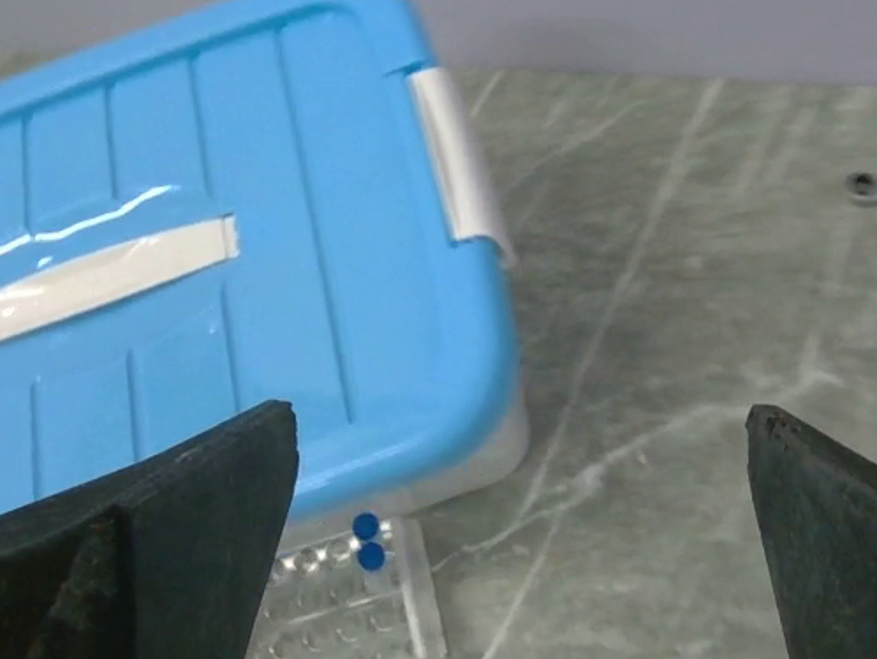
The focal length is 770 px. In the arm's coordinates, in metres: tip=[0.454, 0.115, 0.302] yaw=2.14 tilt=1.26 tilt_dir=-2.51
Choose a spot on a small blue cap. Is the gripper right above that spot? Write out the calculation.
Small blue cap: at (375, 550)
Spot straight below the gripper: (639, 554)
Offset right in the image ≈ -0.116 m
Offset up in the image ≈ -0.005 m
Image right, in the arm's axes = (cos(yaw), sin(yaw)) = (cos(2.14), sin(2.14)) = (-0.539, 0.842)
Image up, in the arm's axes = (-sin(yaw), cos(yaw)) = (-0.842, -0.539)
Move = offset right × image right + offset up × image up = -0.116 × (-0.539, 0.842) + (-0.005) × (-0.842, -0.539) = (0.067, -0.095) m
New position = tip + move = (0.454, 0.115) + (0.067, -0.095) = (0.521, 0.020) m
Distance to move = √(0.067² + (-0.095)²) = 0.116 m
Lined up (within 0.02 m)? 0.116 ≥ 0.02, so no
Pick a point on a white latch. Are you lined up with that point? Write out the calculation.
White latch: at (469, 198)
Spot straight below the gripper: (639, 554)
Offset right in the image ≈ -0.044 m
Offset up in the image ≈ 0.113 m
Image right, in the arm's axes = (cos(yaw), sin(yaw)) = (cos(2.14), sin(2.14)) = (-0.539, 0.842)
Image up, in the arm's axes = (-sin(yaw), cos(yaw)) = (-0.842, -0.539)
Move = offset right × image right + offset up × image up = -0.044 × (-0.539, 0.842) + 0.113 × (-0.842, -0.539) = (-0.071, -0.098) m
New position = tip + move = (0.454, 0.115) + (-0.071, -0.098) = (0.383, 0.017) m
Distance to move = √((-0.071)² + (-0.098)²) = 0.121 m
Lined up (within 0.02 m)? 0.121 ≥ 0.02, so no
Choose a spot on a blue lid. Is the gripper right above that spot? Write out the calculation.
Blue lid: at (235, 115)
Spot straight below the gripper: (639, 554)
Offset right in the image ≈ -0.153 m
Offset up in the image ≈ 0.168 m
Image right, in the arm's axes = (cos(yaw), sin(yaw)) = (cos(2.14), sin(2.14)) = (-0.539, 0.842)
Image up, in the arm's axes = (-sin(yaw), cos(yaw)) = (-0.842, -0.539)
Move = offset right × image right + offset up × image up = -0.153 × (-0.539, 0.842) + 0.168 × (-0.842, -0.539) = (-0.059, -0.219) m
New position = tip + move = (0.454, 0.115) + (-0.059, -0.219) = (0.395, -0.104) m
Distance to move = √((-0.059)² + (-0.219)²) = 0.227 m
Lined up (within 0.02 m)? 0.227 ≥ 0.02, so no
